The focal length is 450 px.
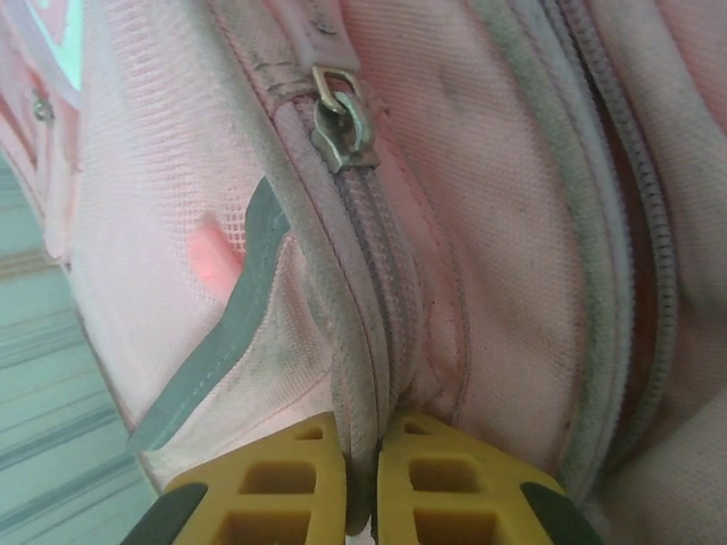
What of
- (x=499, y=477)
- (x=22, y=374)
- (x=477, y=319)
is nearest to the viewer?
(x=499, y=477)

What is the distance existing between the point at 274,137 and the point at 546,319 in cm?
5.6

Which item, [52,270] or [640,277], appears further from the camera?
[52,270]

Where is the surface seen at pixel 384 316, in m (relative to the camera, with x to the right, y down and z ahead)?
(0.004, 0.008, 0.074)

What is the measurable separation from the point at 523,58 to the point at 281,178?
0.044 meters

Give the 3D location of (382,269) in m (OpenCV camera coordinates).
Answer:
(0.003, 0.000, 0.073)

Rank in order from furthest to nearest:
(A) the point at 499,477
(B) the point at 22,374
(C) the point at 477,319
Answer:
(B) the point at 22,374, (C) the point at 477,319, (A) the point at 499,477

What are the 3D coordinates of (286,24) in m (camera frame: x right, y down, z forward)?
(-0.012, -0.040, 0.072)

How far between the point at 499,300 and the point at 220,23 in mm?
67

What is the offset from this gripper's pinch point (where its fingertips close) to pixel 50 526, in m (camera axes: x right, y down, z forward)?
(-0.388, 0.286, 0.460)

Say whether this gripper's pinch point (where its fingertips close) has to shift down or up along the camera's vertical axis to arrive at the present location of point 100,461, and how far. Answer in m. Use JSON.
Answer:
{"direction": "down", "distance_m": 0.223}

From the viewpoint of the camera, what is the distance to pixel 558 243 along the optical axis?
75 millimetres

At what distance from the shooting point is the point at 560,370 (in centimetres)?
7.9

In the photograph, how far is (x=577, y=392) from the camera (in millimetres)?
79

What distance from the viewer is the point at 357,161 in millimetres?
71

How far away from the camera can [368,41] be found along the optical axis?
0.078 meters

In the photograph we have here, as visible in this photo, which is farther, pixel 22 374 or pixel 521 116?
pixel 22 374

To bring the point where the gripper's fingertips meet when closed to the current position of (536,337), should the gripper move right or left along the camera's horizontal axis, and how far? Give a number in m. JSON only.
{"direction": "right", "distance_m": 0.031}

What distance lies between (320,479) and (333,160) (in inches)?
1.89

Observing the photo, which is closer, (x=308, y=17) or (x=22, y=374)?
(x=308, y=17)

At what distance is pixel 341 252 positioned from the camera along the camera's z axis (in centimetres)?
7.1

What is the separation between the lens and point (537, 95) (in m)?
0.072

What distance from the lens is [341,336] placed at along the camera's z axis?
70mm

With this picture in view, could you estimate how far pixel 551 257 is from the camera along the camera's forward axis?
0.076 m

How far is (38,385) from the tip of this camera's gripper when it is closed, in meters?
0.624

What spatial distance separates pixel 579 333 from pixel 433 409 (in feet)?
0.100

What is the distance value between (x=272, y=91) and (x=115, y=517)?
71.8 centimetres
